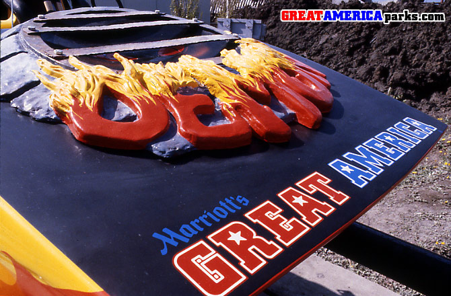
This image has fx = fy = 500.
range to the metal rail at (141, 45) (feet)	5.0
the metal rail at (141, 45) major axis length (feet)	1.8
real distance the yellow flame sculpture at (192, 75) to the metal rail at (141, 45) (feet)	0.7
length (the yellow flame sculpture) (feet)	2.4
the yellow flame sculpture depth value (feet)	4.7
